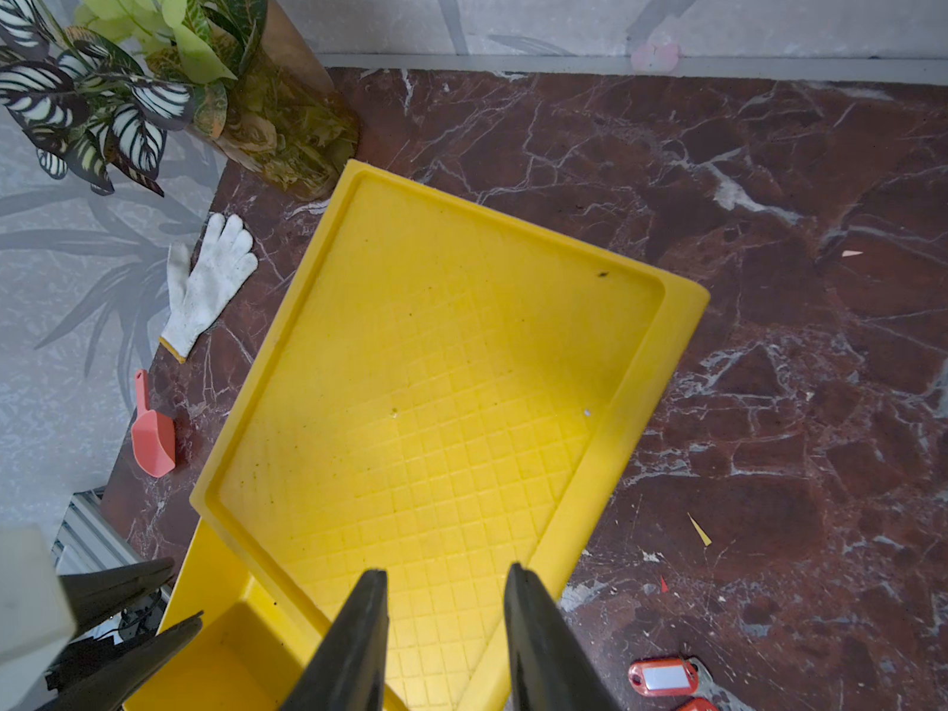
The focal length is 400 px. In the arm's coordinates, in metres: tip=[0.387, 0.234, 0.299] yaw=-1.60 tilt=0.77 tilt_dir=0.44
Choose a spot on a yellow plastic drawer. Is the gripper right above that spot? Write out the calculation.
Yellow plastic drawer: at (471, 349)
Going straight down, the gripper lands at: (517, 532)
Gap right in the image: about -0.018 m
Gap up in the image: about 0.070 m
Image right, in the arm's axes = (cos(yaw), sin(yaw)) = (cos(-1.60), sin(-1.60)) = (-0.029, -1.000)
Image up, in the arm's axes = (-sin(yaw), cos(yaw)) = (1.000, -0.029)
Move = gap right * image right + gap up * image up = -0.018 * (-0.029, -1.000) + 0.070 * (1.000, -0.029) = (0.071, 0.016) m
Goal = tip + move = (0.387, 0.234) + (0.071, 0.016) = (0.458, 0.250) m
Length of the move = sqrt(0.071^2 + 0.016^2) = 0.073 m
Lined up (within 0.02 m)? 0.073 >= 0.02, so no
